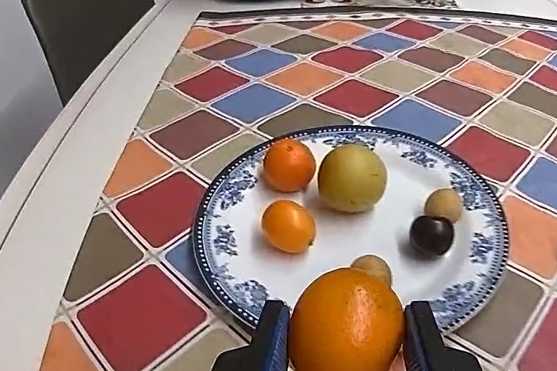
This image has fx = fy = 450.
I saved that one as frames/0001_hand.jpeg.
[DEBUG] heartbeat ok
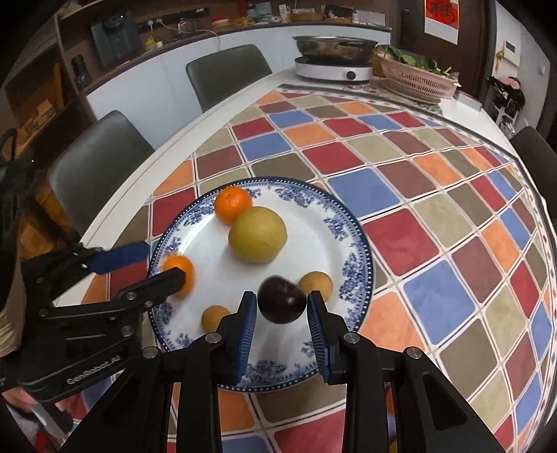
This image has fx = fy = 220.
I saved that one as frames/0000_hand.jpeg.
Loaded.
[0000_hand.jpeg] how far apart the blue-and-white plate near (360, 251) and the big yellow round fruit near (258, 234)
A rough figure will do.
90 millimetres
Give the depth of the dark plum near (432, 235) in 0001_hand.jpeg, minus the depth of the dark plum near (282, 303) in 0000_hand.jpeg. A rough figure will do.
167 millimetres
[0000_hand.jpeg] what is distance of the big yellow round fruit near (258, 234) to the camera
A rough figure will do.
169 millimetres
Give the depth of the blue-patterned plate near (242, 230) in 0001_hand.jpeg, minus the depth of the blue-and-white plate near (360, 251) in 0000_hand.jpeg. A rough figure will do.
123 millimetres
